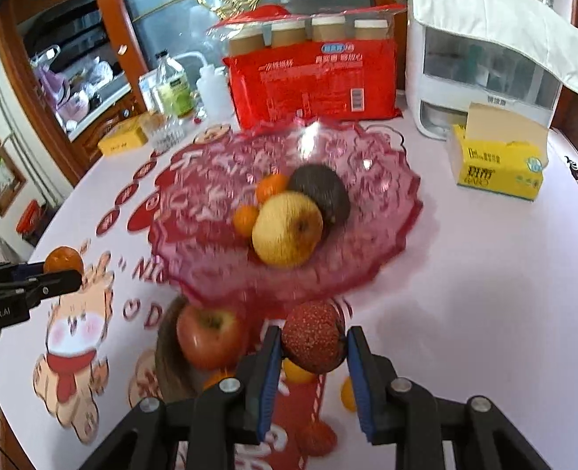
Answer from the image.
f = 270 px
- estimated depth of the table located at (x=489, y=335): 19.1 cm
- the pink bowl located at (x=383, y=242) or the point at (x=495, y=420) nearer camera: The point at (x=495, y=420)
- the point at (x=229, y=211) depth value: 33.8 cm
